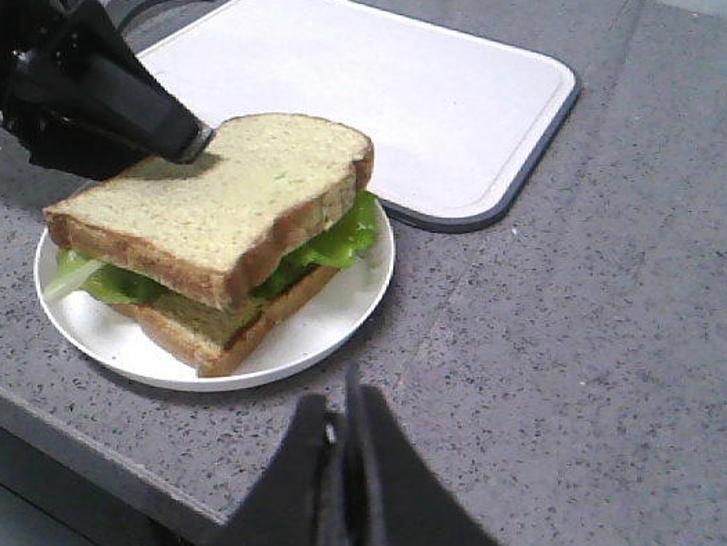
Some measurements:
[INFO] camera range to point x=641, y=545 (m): 0.279
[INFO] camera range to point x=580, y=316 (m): 0.364
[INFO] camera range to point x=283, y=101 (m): 0.481
